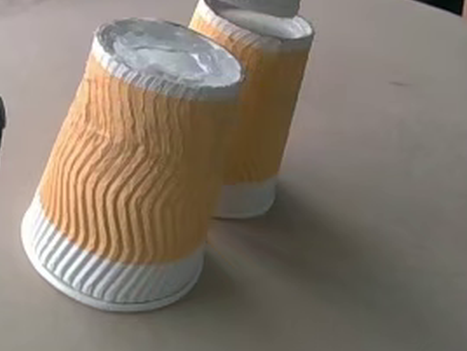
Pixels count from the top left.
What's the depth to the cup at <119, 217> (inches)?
9.1
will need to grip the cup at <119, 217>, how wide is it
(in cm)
6.0
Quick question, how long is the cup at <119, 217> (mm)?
103
